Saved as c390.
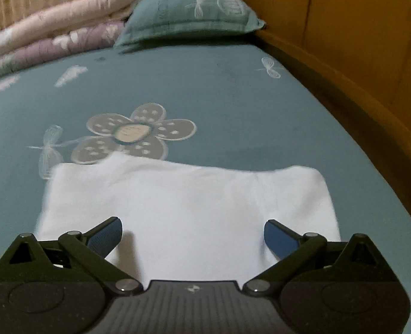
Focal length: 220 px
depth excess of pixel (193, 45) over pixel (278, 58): 9 cm
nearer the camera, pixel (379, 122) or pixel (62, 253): Pixel (62, 253)
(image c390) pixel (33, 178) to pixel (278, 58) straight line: 55 cm
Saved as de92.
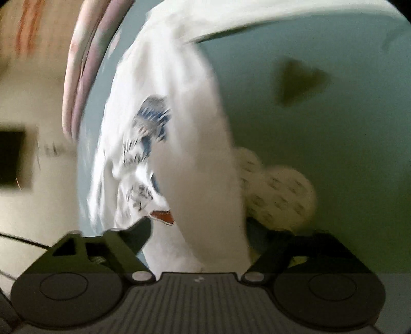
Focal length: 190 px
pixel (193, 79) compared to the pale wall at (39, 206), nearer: Pixel (193, 79)
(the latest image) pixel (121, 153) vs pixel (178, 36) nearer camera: Pixel (178, 36)
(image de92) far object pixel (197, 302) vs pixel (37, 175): Pixel (37, 175)
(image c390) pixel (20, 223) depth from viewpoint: 15 cm
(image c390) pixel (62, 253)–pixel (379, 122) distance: 32 cm
